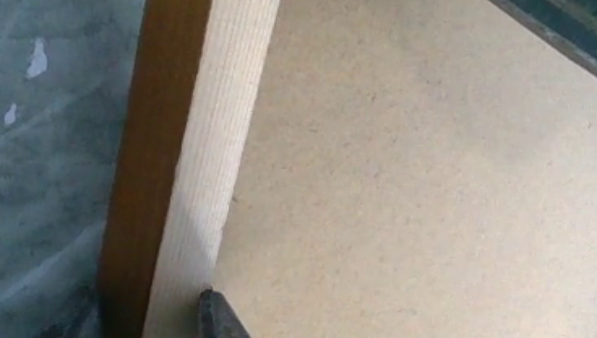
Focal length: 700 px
From where the camera sits, does pixel (375,2) lie nearer than pixel (91,90)? -> no
Which is the more faraway one, pixel (497,49) or pixel (468,330)? -> pixel (468,330)
Compare pixel (313,106) with pixel (55,264): which one is closer to the camera? -> pixel (55,264)
How far do you reckon pixel (91,90) is from pixel (424,67)? -> about 8.5 centimetres
What is the depth value of pixel (424,67)? -> about 17.8 centimetres
Could you tell me how far apart pixel (313,106) and pixel (468,330) really are? -> about 12.5 centimetres
how far pixel (497,49) from pixel (375,2) -> about 5.0 centimetres
